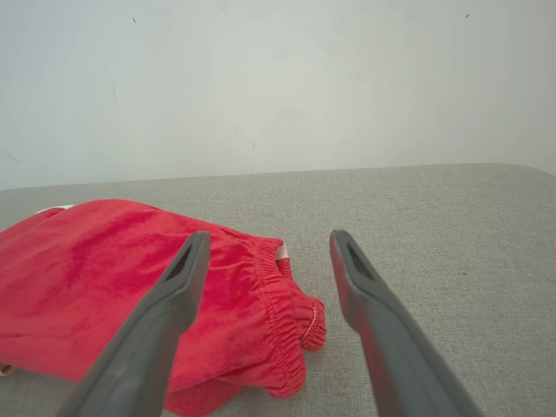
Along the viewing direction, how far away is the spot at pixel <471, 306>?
21.6 cm.
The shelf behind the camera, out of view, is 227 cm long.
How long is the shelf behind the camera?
227 cm
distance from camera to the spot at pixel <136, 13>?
52.6 cm.
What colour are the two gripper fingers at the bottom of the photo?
Dark grey
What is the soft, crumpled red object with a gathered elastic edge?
It is a piece of clothing.
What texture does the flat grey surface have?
Fine, grainy speckles
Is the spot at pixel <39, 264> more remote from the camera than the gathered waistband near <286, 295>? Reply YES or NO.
YES.
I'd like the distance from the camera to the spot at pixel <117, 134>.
62.6 cm.
